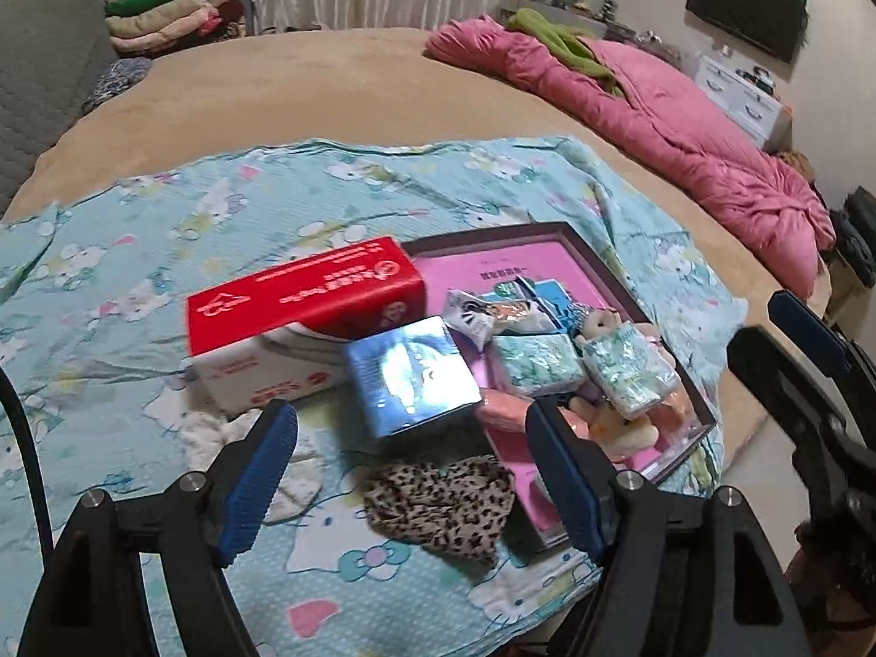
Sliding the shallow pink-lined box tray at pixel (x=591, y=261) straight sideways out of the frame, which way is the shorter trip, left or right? right
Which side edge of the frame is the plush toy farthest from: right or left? left
